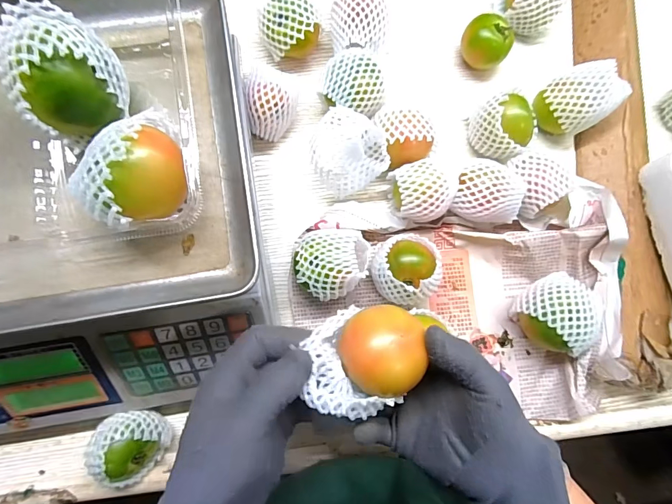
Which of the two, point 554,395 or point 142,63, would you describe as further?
point 554,395

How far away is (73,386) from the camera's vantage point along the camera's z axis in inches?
12.07

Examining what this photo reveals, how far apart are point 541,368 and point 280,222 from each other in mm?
298

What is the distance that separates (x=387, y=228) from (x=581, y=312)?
183 millimetres

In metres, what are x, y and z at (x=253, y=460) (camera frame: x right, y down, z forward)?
(-0.046, 0.115, 0.210)

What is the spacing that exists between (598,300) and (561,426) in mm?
121

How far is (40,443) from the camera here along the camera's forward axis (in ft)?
1.140

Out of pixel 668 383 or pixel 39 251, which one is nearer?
pixel 39 251

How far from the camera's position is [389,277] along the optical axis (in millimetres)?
327

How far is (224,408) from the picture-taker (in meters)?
0.218

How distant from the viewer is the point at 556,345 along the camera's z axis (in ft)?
1.098

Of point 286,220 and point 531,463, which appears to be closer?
point 531,463

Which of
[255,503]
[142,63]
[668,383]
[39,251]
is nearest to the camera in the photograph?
[255,503]

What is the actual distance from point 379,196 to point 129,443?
31.4cm

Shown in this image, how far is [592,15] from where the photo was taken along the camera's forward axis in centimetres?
42.2

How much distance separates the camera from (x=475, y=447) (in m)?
0.245

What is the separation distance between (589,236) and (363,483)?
0.968ft

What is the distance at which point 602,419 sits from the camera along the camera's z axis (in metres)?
0.356

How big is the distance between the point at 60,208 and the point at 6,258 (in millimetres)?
47

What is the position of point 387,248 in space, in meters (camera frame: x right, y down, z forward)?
(0.046, -0.004, 0.336)

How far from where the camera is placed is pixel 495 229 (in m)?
0.392

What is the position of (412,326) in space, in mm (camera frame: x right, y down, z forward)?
(50, 48, 244)

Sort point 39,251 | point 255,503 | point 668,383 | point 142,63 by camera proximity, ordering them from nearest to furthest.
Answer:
point 255,503 < point 39,251 < point 142,63 < point 668,383
